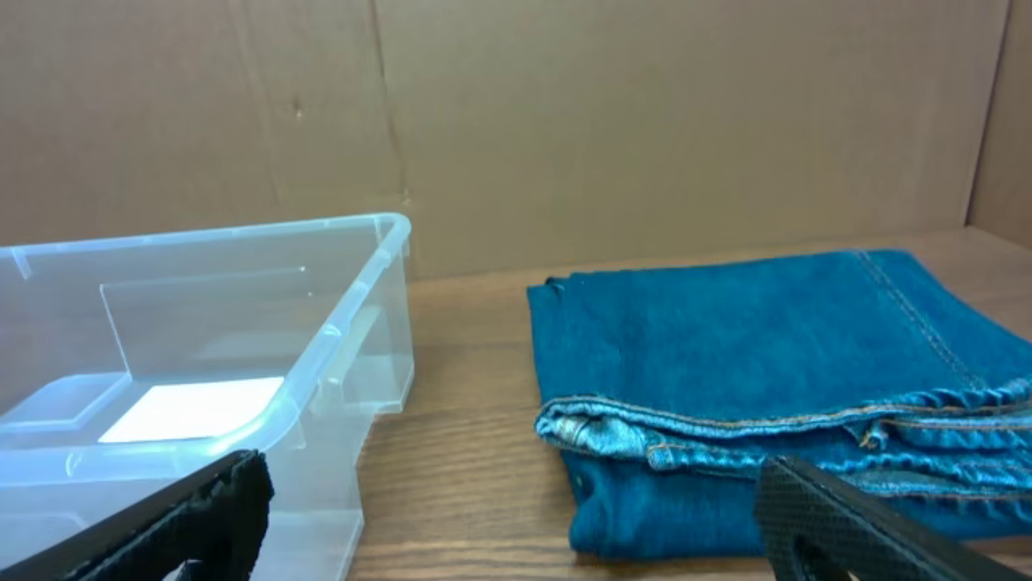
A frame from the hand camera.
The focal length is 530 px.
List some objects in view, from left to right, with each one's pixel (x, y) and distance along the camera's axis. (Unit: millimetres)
1. clear plastic bin: [129, 367], 490 mm
2. blue denim jeans: [666, 394], 318 mm

